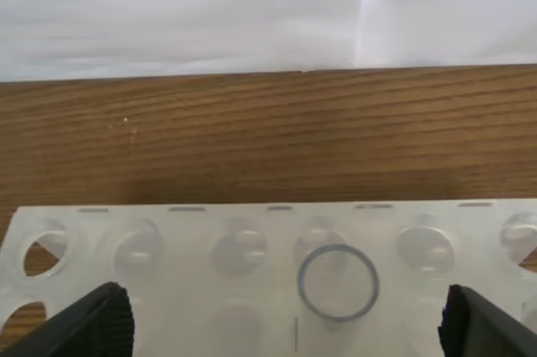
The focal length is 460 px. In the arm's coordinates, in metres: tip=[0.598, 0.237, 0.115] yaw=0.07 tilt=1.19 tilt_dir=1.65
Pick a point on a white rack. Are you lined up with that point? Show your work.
White rack: at (260, 336)
Going straight down, the gripper lands at: (297, 346)
Error right in the image ≈ -0.011 m
Error up in the image ≈ 0.002 m
Image right, in the arm's axes = (cos(yaw), sin(yaw)) = (cos(0.07), sin(0.07)) = (0.998, 0.070)
Image up, in the arm's axes = (-sin(yaw), cos(yaw)) = (-0.070, 0.998)
Move = error right · image right + error up · image up = -0.011 · (0.998, 0.070) + 0.002 · (-0.070, 0.998) = (-0.011, 0.001) m
Target = tip + move = (0.598, 0.237) + (-0.011, 0.001) = (0.587, 0.238) m
Distance to move = √((-0.011)² + 0.001²) = 0.011 m
Lined up (within 0.02 m)? 0.011 < 0.02, so yes
